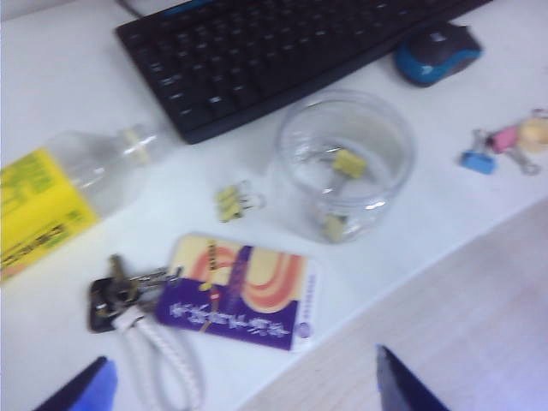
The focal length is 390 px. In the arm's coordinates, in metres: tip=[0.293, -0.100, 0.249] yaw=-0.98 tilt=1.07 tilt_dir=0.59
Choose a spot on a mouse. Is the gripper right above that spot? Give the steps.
Mouse: pixel (442, 49)
Going straight down, the gripper lands: below the image
Error right in the image ≈ 0.157 m
Error up in the image ≈ 0.304 m
Image right, in the arm's axes = (cos(yaw), sin(yaw)) = (cos(-0.98), sin(-0.98)) = (0.557, -0.830)
Image up, in the arm's axes = (-sin(yaw), cos(yaw)) = (0.830, 0.557)
Move = error right × image right + error up × image up = 0.157 × (0.557, -0.830) + 0.304 × (0.830, 0.557) = (0.340, 0.039) m
Goal = tip + move = (0.293, -0.100) + (0.340, 0.039) = (0.633, -0.061) m
Distance to move = √(0.340² + 0.039²) = 0.342 m
Lined up (within 0.02 m)? 0.342 ≥ 0.02, so no
